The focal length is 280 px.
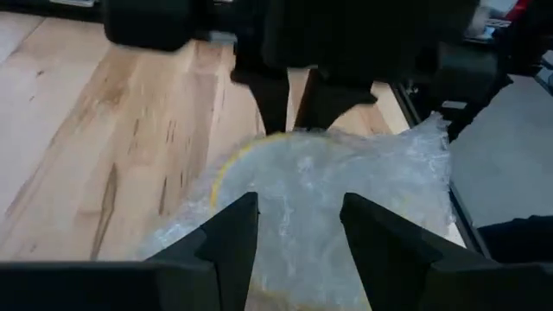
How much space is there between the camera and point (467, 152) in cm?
139.9

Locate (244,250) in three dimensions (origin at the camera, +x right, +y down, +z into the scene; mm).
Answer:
(-10, 26, 78)

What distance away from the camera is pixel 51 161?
227mm

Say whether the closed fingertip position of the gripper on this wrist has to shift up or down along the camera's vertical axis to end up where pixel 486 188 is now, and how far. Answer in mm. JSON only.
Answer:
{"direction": "down", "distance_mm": 116}

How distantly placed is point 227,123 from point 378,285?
0.236 meters

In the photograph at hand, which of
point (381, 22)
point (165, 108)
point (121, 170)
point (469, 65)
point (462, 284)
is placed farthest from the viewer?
point (165, 108)

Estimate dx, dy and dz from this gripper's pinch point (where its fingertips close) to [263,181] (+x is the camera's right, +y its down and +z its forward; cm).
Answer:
(-1.8, -0.8, 3.3)

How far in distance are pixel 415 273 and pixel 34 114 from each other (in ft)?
1.075

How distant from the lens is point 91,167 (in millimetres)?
230

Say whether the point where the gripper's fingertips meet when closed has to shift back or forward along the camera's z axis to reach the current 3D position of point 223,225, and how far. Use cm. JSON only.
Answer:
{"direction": "back", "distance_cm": 3.4}

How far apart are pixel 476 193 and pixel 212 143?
1.361m

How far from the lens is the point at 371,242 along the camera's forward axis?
0.082m

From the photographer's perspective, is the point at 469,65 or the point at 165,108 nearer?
the point at 469,65

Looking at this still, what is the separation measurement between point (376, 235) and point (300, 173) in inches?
2.73

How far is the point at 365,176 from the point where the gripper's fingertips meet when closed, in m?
0.049

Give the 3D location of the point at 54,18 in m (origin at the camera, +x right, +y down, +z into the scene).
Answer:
(-0.289, -0.181, 0.357)

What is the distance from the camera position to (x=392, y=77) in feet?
0.317

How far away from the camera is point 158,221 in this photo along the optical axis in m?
0.211

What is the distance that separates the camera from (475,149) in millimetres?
1430

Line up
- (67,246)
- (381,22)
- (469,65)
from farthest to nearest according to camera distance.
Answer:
(67,246)
(469,65)
(381,22)

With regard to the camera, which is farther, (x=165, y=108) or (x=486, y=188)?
(x=486, y=188)

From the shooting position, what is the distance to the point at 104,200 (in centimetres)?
21.4

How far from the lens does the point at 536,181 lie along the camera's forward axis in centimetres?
134.4

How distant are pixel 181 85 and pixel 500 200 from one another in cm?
145.0

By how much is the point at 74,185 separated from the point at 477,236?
344 mm

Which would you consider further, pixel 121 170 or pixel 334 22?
pixel 121 170

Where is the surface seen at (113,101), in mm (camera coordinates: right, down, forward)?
(-167, -58, 281)
